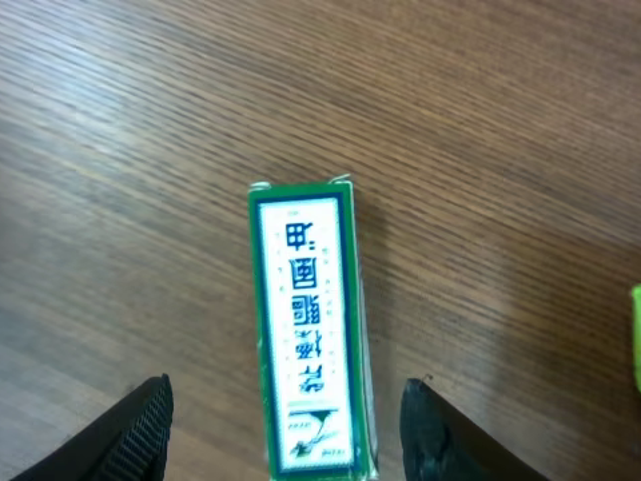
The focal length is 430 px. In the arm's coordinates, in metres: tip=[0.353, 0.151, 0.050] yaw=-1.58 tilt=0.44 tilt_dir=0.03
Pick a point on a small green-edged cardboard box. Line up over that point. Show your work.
Small green-edged cardboard box: pixel (310, 333)
Where the gripper would land: (287, 358)
Gap right in the image ≈ 0.007 m
Gap up in the image ≈ 0.007 m
Image right, in the arm's axes = (cos(yaw), sin(yaw)) = (cos(-1.58), sin(-1.58)) = (-0.009, -1.000)
Image up, in the arm's axes = (-sin(yaw), cos(yaw)) = (1.000, -0.009)
Move = gap right × image right + gap up × image up = 0.007 × (-0.009, -1.000) + 0.007 × (1.000, -0.009) = (0.007, -0.007) m
New position = tip + move = (0.353, 0.151) + (0.007, -0.007) = (0.360, 0.144) m
Length of the move = √(0.007² + (-0.007)²) = 0.010 m
Lined up before the move (within 0.02 m)? 0.010 < 0.02, so yes
